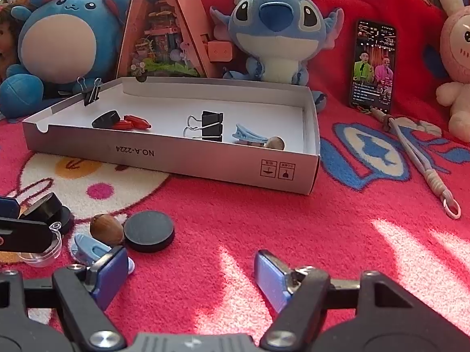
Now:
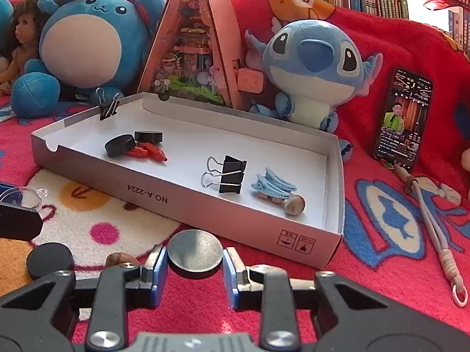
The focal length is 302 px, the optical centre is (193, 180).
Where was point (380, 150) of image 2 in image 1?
[354, 98]
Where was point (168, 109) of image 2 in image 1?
[147, 88]
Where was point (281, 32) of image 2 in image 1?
[242, 1]
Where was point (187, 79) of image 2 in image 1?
[161, 59]
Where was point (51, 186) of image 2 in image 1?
[46, 164]
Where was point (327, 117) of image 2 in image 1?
[297, 72]
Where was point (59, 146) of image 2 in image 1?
[50, 126]
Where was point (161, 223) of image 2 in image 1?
[151, 176]
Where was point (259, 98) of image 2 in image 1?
[231, 66]
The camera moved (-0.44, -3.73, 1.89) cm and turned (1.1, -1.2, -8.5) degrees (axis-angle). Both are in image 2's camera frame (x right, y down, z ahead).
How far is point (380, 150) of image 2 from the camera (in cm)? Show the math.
In image 1: (354, 98)
Lens distortion: too large to triangulate
Depth by eye ≈ 41.2 cm
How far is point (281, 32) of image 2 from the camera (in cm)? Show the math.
In image 1: (242, 1)
Lens distortion: too large to triangulate
Depth by eye ≈ 37.3 cm
